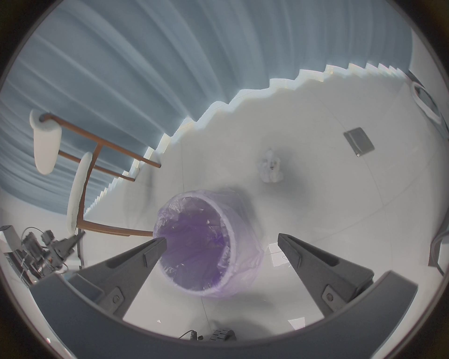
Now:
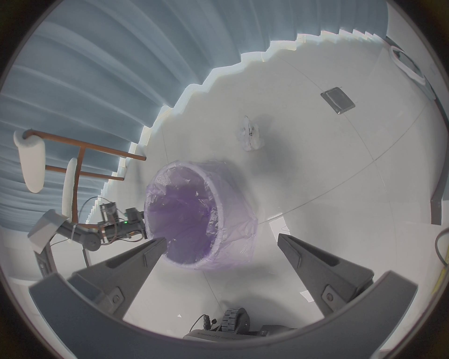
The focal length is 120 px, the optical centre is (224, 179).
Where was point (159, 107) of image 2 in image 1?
[182, 118]
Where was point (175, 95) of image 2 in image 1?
[200, 109]
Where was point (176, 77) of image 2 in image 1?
[204, 91]
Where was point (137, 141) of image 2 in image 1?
[154, 148]
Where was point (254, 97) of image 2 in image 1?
[278, 126]
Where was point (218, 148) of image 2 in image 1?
[235, 173]
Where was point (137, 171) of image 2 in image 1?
[149, 175]
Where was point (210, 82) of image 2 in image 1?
[236, 102]
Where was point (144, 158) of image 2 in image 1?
[159, 166]
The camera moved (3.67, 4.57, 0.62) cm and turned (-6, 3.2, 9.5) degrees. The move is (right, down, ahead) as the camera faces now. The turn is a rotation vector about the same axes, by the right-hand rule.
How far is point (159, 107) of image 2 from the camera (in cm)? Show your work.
Same point in image 1: (182, 118)
Lens distortion: too large to triangulate
Depth by eye ≈ 65.3 cm
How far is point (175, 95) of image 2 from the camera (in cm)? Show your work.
Same point in image 1: (200, 109)
Lens distortion: too large to triangulate
Depth by eye ≈ 58.3 cm
